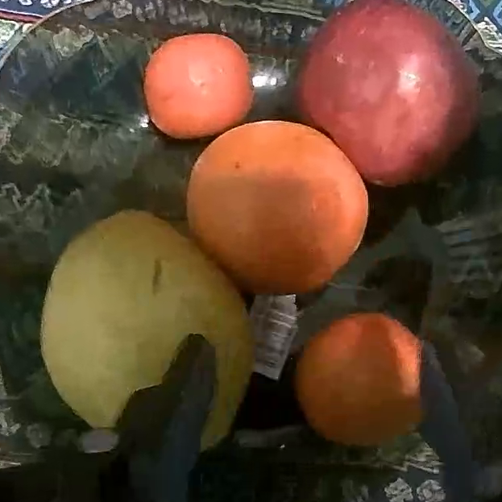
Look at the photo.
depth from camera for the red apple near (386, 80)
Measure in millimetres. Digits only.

155

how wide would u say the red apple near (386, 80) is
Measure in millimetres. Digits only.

64

